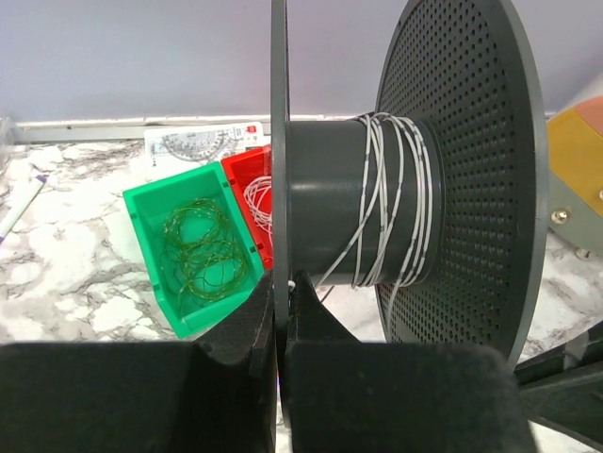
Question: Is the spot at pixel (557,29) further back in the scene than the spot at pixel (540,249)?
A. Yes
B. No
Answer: A. Yes

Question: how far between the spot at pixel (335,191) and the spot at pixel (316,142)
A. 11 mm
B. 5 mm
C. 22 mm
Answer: C. 22 mm

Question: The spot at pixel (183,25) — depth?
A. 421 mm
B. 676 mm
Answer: A. 421 mm

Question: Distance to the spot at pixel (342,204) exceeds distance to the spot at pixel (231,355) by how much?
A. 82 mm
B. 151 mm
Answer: A. 82 mm

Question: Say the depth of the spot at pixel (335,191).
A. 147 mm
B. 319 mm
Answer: A. 147 mm

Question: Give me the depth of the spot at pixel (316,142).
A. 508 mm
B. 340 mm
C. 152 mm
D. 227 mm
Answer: C. 152 mm

